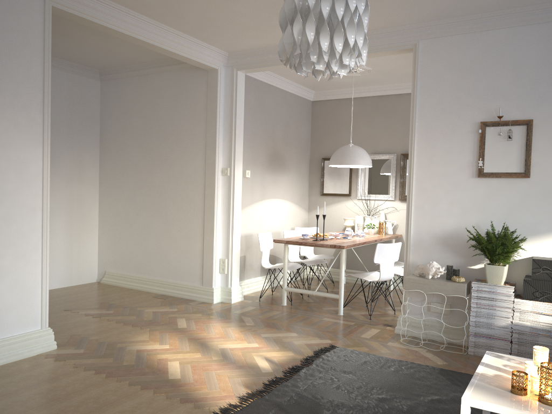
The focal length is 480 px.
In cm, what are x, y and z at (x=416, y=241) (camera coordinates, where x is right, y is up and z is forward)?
(128, -25, 434)

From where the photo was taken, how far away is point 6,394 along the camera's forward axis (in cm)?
287

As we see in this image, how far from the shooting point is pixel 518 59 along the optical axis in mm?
3881

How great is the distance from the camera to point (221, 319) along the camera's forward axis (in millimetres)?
4713

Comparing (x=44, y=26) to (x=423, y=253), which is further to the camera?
(x=423, y=253)

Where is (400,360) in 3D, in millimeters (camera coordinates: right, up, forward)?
(952, -1121, 3663)

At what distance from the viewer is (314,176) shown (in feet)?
23.7

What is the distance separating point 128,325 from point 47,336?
0.87 meters

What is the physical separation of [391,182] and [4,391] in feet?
16.8

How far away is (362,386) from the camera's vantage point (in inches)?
124

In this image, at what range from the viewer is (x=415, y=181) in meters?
4.33

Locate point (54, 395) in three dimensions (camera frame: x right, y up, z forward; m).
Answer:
(-1.34, -1.09, 2.88)

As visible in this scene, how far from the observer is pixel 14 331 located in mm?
3462

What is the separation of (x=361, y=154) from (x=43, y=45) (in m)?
3.52

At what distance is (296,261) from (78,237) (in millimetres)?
2819

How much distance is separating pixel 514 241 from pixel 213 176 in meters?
3.10

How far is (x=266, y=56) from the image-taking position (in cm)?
508

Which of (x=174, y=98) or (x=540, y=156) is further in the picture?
(x=174, y=98)

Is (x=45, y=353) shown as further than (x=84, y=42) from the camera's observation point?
No

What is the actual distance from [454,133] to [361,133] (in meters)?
2.74

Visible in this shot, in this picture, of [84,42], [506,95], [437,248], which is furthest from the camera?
[84,42]

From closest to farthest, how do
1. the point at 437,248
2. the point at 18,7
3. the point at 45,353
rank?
the point at 18,7, the point at 45,353, the point at 437,248

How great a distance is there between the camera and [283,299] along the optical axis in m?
5.39
